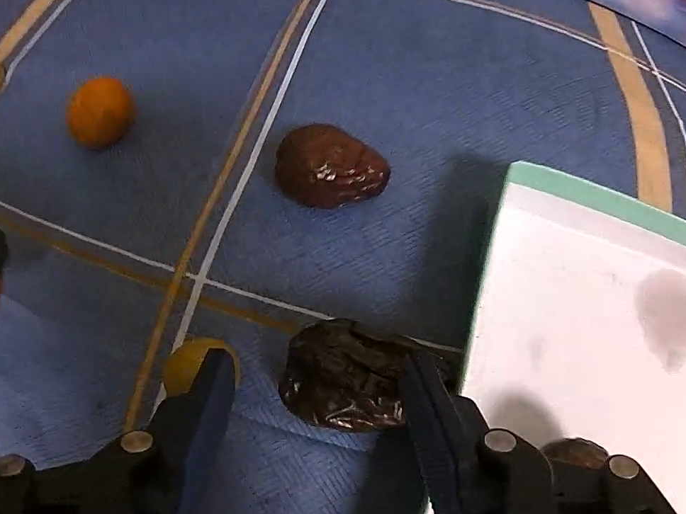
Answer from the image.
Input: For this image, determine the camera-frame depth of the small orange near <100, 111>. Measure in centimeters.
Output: 18.0
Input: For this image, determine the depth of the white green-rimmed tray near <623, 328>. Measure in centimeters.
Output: 15.0
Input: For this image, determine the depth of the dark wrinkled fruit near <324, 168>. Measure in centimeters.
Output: 16.0
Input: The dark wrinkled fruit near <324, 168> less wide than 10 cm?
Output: yep
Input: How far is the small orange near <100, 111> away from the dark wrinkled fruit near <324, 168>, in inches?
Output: 4.4
